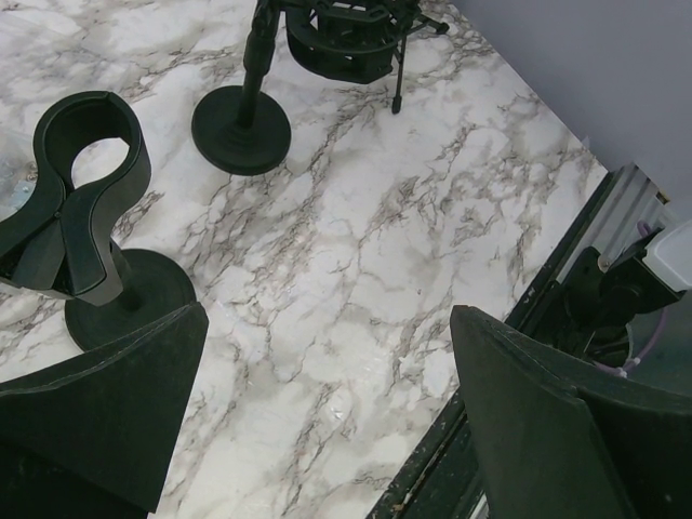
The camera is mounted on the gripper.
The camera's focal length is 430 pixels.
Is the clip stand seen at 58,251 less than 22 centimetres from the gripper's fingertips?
Yes
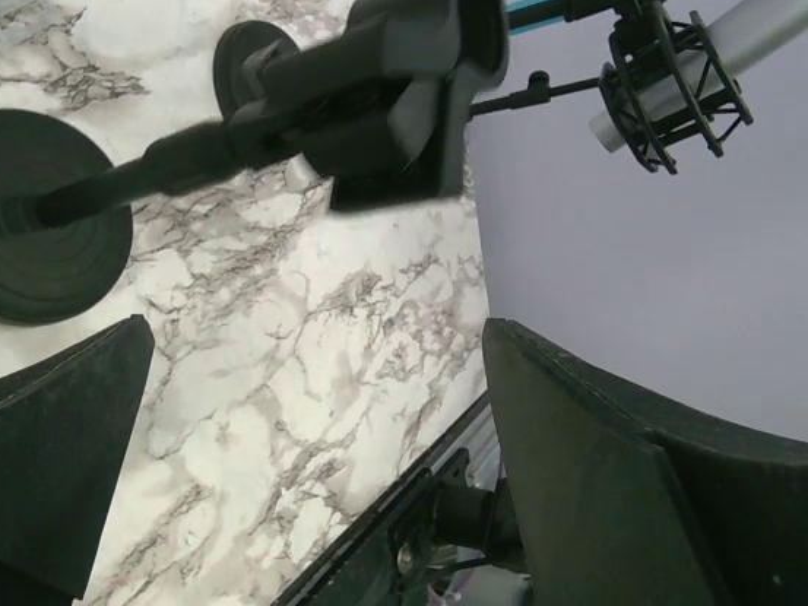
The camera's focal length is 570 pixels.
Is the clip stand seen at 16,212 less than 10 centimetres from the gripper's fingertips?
No
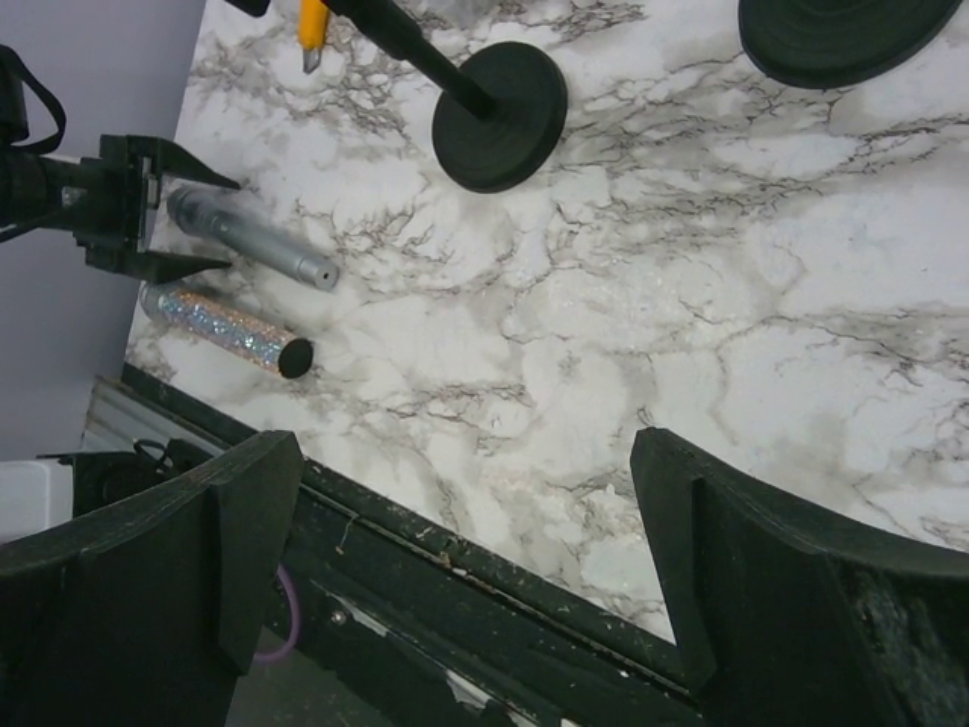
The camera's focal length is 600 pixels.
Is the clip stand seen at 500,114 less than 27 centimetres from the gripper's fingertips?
No
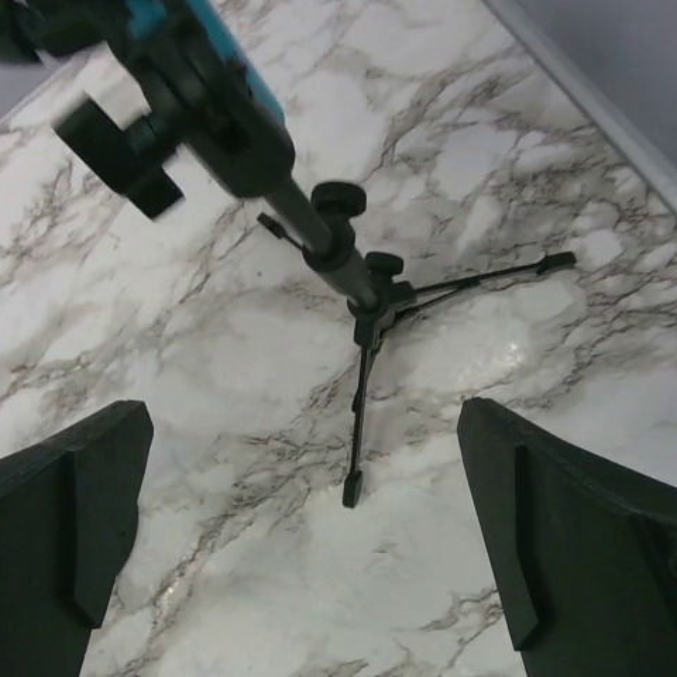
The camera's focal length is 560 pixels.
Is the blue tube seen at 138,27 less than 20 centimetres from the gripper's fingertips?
Yes
